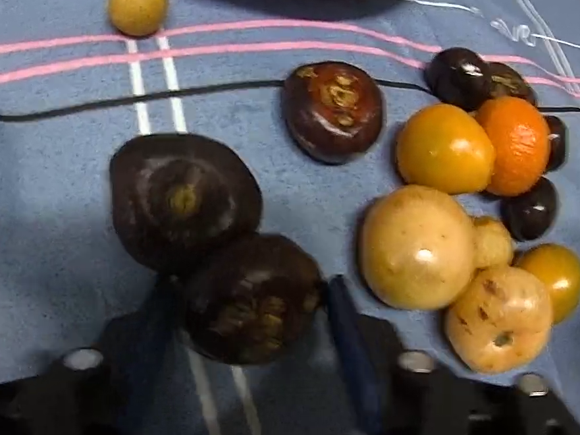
Ignoring how they appear in the image, which is bigger: the brown-speckled yellow fruit at pixel x=137, y=7 or the dark fruit at pixel x=254, y=296? Answer: The dark fruit.
Down or up in the picture: which way must the dark fruit at pixel x=254, y=296 go to end up at the brown-speckled yellow fruit at pixel x=137, y=7? Answer: Up.
Measured against the dark fruit at pixel x=254, y=296, does the brown-speckled yellow fruit at pixel x=137, y=7 sit left or right in the frame? Answer: Left.
